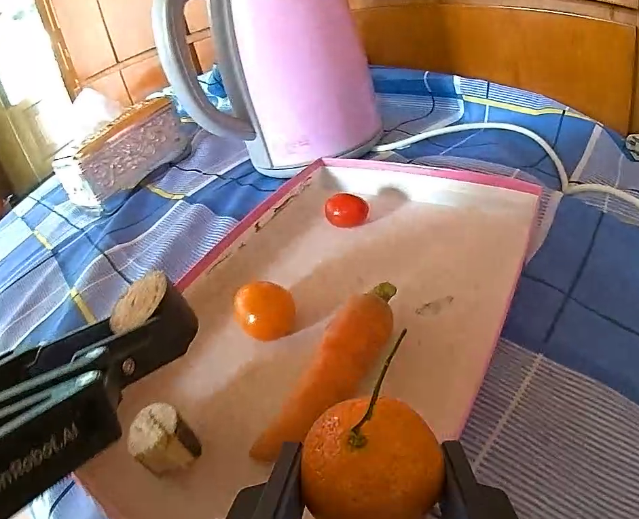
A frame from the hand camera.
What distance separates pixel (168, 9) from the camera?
About 284 millimetres.
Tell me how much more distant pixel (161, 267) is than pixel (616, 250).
About 97 millimetres.
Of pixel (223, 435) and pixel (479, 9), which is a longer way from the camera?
Pixel (479, 9).
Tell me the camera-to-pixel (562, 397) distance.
About 172 millimetres.
